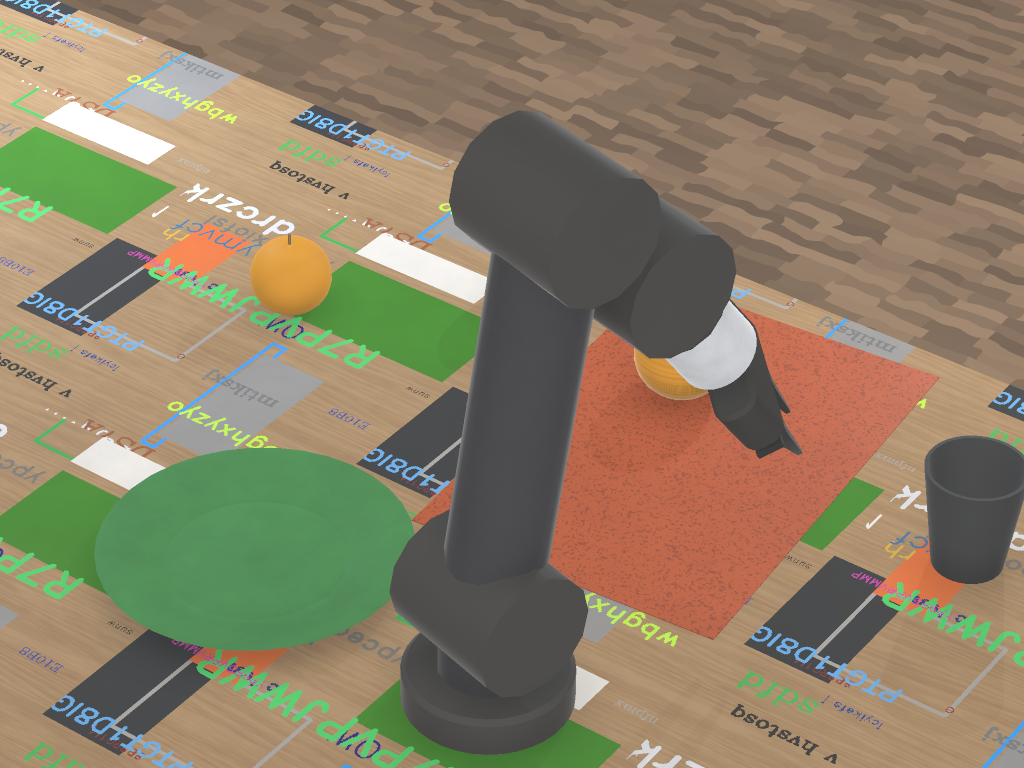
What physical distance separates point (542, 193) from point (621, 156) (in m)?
2.154

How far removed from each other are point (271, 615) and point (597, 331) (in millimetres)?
461

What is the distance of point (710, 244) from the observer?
7.553 ft

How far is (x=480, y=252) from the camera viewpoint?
2927 mm

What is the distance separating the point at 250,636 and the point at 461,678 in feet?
0.609

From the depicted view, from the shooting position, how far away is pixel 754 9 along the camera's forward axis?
4.636m

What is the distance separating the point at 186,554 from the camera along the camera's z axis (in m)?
2.578

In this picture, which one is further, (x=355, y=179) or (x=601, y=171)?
(x=355, y=179)

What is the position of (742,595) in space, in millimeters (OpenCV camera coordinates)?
(179, 164, 2548)

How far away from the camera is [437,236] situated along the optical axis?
294.7 cm

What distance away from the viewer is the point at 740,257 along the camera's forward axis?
4137mm

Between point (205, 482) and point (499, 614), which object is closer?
point (499, 614)

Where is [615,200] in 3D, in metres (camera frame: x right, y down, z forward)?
(0.069, -0.122, 2.186)

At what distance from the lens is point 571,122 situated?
439.1 cm

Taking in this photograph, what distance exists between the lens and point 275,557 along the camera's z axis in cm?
257.6

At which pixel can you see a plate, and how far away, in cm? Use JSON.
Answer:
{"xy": [252, 548], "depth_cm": 258.5}

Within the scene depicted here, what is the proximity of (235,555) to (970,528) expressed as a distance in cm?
57.1

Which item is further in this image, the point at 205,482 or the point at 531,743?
the point at 205,482
